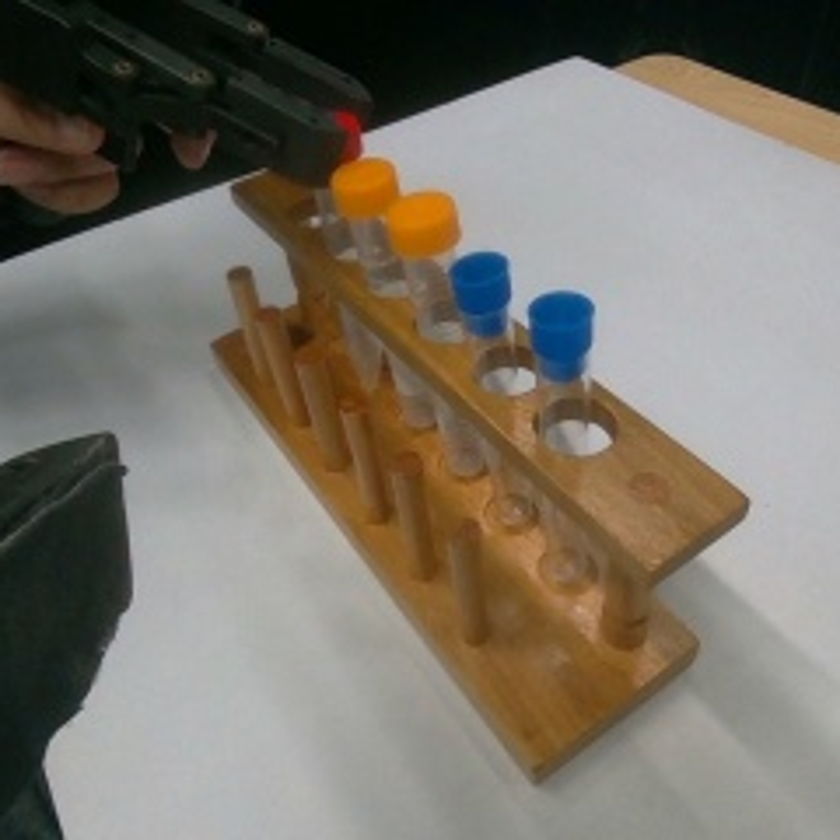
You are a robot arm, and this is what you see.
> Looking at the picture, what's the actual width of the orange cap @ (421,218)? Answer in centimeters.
~2.0 cm
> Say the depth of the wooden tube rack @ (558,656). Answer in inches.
~9.4 in
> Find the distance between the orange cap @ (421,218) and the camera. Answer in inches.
~8.5 in
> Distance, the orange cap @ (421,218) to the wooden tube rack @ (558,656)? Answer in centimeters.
~14.0 cm
